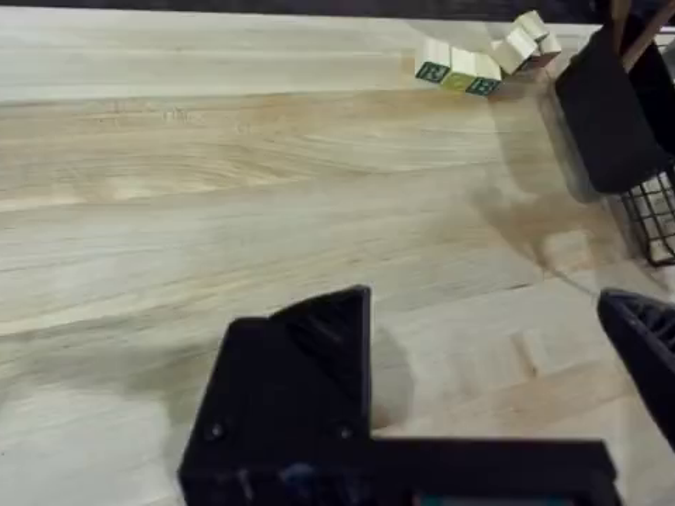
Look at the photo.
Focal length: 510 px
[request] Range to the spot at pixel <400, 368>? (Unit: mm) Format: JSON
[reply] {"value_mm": 450}
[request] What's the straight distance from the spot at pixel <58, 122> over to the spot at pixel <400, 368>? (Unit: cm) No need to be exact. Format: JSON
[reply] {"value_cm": 35}
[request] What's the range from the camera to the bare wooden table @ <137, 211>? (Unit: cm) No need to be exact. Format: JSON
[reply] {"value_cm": 42}
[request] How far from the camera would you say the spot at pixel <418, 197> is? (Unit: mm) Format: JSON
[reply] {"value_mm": 507}
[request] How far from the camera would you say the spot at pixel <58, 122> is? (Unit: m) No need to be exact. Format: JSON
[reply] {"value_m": 0.43}
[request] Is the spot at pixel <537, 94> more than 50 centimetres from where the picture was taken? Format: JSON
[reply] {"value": true}
